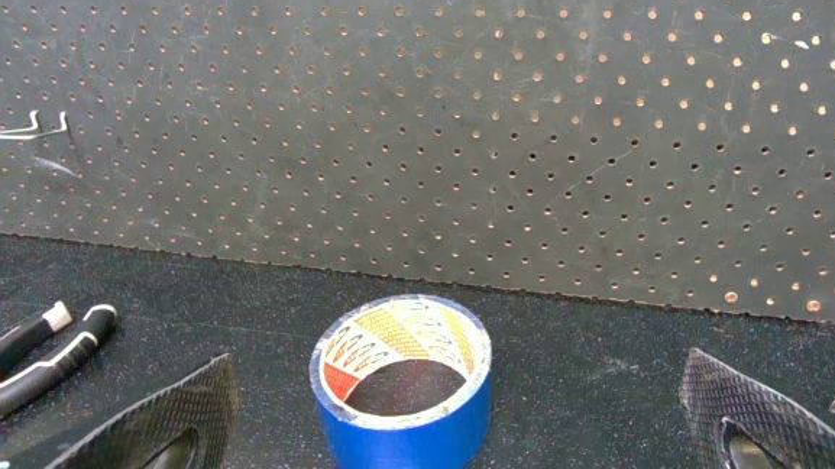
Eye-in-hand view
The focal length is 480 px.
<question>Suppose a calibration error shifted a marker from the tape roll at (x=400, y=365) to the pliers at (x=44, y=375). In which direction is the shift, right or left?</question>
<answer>left</answer>
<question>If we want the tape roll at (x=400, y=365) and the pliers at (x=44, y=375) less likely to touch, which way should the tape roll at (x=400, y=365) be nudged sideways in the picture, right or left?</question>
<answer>right</answer>
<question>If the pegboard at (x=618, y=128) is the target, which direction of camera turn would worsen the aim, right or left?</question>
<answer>left</answer>
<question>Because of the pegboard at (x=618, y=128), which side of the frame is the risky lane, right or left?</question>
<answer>right</answer>
